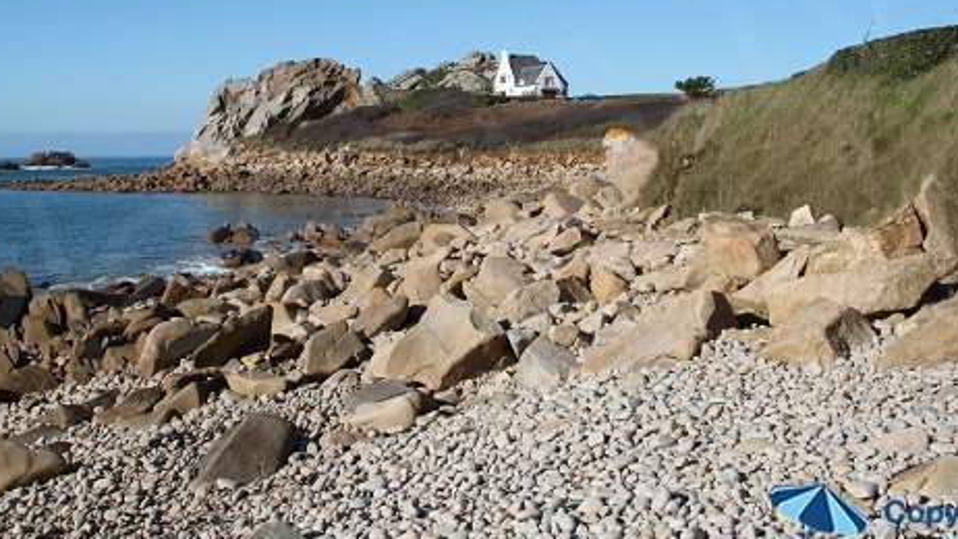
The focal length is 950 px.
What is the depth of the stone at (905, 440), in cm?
556.2
